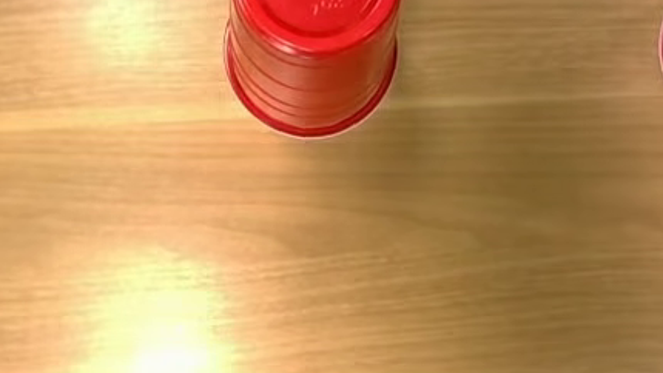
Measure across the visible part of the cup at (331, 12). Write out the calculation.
Real span ≈ 6.3 cm
Endpoints: (230, 4), (396, 18)
Span in pixels = sqrt((396 - 230)^2 + (18 - 4)^2) = 167 px
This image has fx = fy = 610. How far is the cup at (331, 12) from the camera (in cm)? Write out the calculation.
Depth = focal length * real span / span in pixels = 610 * 6.3 / 167 = 23.0 cm
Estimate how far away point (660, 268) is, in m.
0.327
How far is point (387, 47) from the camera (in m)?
0.258
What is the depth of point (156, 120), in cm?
33.5
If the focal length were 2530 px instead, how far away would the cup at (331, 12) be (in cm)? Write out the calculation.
Depth = focal length * real span / span in pixels = 2530 * 6.3 / 167 = 95.4 cm
